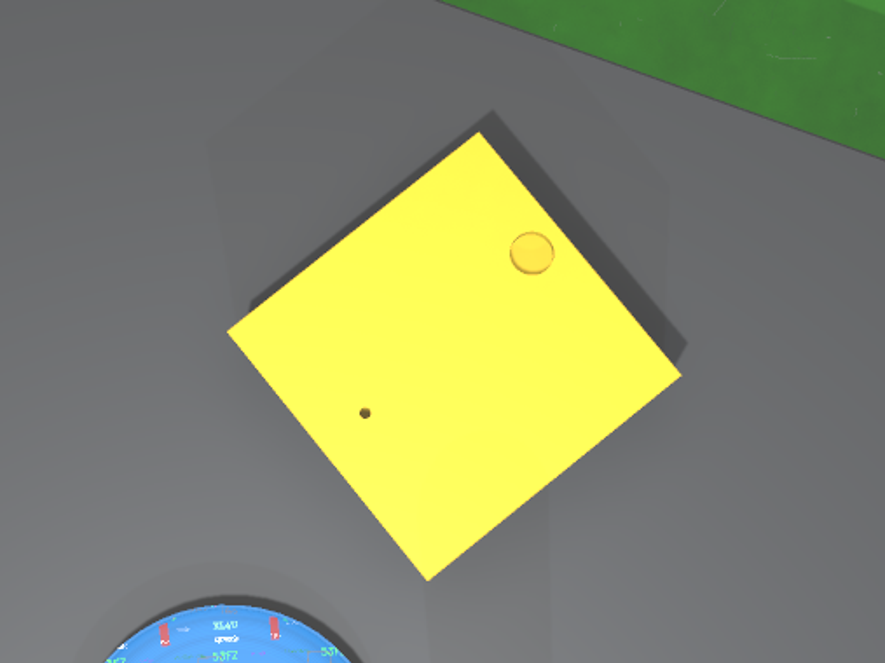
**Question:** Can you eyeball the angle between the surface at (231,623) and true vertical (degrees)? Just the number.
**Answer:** 66

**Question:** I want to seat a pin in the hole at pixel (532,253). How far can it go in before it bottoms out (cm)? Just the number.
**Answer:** 0.6

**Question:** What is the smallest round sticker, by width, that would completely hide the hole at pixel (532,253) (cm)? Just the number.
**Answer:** 2.1

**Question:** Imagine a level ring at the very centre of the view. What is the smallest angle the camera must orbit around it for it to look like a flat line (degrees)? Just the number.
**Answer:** 81

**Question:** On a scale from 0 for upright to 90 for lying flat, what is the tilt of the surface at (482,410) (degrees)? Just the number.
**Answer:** 90

